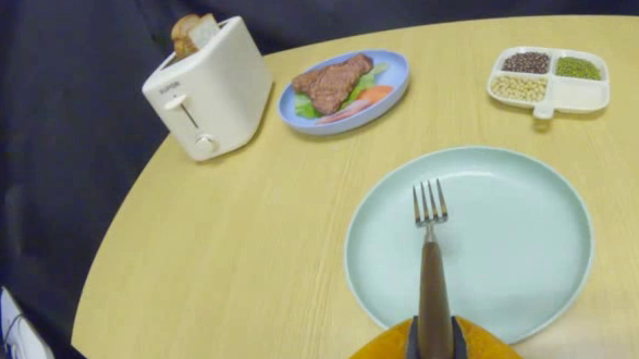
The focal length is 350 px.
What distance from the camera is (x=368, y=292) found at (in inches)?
10.75

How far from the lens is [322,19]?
2.629 feet

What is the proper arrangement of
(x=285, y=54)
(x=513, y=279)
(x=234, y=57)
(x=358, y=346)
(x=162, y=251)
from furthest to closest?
(x=285, y=54) → (x=234, y=57) → (x=162, y=251) → (x=358, y=346) → (x=513, y=279)

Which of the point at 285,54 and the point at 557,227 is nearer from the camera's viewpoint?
the point at 557,227

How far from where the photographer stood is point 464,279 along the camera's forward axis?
0.819 feet

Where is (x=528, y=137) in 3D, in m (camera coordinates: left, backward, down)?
(-0.225, -0.331, -0.054)

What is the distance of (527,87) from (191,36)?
48.4 cm

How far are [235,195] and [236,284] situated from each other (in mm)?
145

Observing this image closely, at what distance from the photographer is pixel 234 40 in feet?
1.639

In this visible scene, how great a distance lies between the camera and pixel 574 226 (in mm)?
225

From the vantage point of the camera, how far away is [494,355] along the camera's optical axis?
93 mm

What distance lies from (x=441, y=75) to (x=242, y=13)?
24.61 inches

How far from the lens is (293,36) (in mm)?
858

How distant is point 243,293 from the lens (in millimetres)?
337

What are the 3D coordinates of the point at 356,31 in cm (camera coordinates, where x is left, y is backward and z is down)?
(-6.7, -80.5, -42.2)

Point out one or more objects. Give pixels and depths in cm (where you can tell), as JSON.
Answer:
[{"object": "fork", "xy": [431, 270]}, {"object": "plate", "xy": [538, 291], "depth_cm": 21.1}]

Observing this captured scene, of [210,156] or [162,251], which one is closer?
[162,251]

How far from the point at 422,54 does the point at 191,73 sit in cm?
39.3
